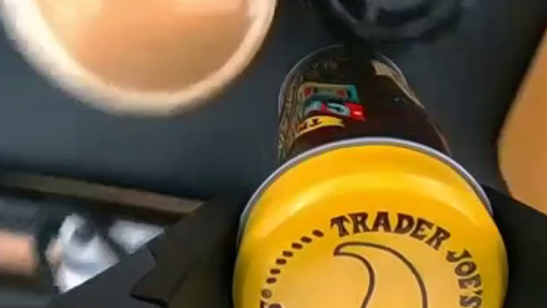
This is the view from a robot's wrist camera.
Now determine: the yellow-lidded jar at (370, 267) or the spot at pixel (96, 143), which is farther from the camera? the spot at pixel (96, 143)
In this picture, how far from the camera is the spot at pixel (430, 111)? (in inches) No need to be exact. 9 inches
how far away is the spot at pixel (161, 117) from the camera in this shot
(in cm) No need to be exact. 24 centimetres
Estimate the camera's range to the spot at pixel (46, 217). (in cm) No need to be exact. 24 centimetres
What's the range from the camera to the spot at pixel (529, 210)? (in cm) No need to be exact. 8 centimetres
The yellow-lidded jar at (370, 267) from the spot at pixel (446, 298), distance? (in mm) 15 millimetres
